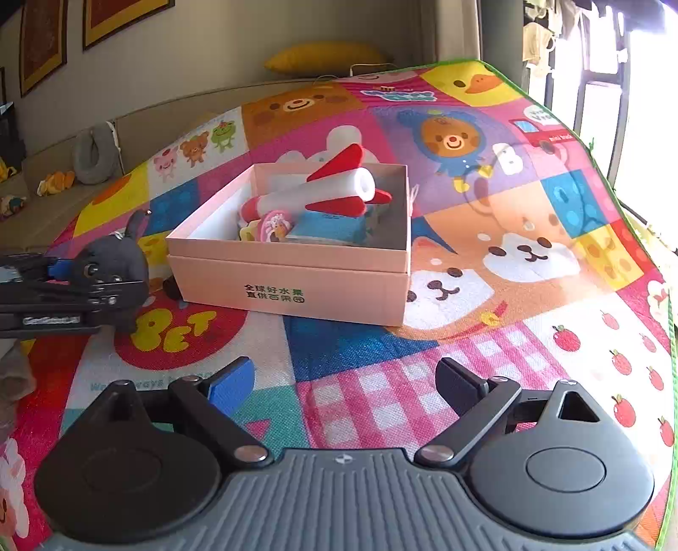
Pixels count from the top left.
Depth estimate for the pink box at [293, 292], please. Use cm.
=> 23.1 cm
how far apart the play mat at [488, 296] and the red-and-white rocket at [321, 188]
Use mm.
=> 179 mm
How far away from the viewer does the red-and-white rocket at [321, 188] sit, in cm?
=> 26.7 cm
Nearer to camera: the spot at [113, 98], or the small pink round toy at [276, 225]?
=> The small pink round toy at [276, 225]
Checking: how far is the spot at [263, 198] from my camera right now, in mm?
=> 316 mm
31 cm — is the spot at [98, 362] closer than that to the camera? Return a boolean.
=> True
